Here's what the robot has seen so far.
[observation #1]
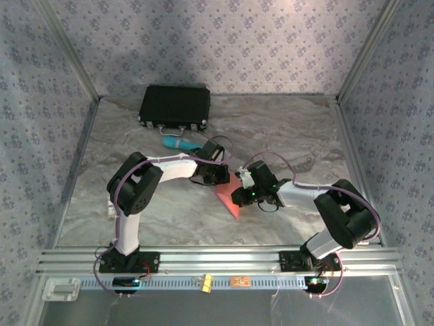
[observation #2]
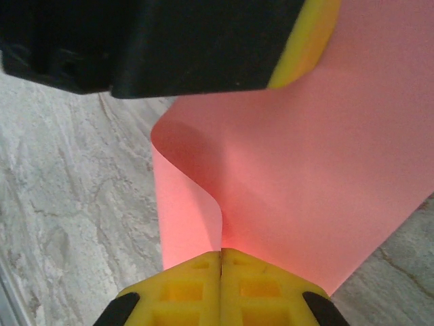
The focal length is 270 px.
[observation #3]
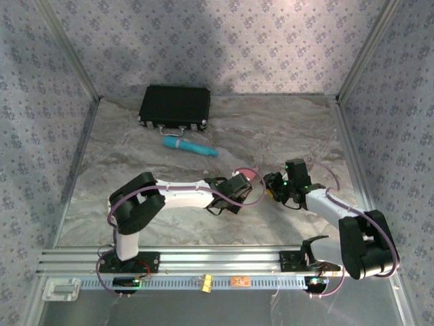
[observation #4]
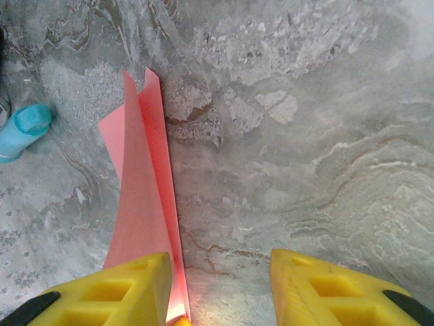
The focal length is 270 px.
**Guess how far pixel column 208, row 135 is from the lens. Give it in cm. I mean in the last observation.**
12.6 centimetres

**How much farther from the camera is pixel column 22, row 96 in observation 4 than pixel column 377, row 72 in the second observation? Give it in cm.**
24.3 centimetres

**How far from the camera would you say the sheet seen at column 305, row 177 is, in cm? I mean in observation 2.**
9.2 centimetres

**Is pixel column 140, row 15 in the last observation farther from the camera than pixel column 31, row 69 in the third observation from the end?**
yes

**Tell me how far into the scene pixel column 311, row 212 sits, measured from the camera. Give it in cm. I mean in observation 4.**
10.1 centimetres

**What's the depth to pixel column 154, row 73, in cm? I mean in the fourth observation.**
13.7 centimetres

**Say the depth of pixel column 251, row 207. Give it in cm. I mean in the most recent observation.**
12.0 centimetres

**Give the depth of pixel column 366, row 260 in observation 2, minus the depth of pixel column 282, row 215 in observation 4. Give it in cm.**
-2.7 centimetres

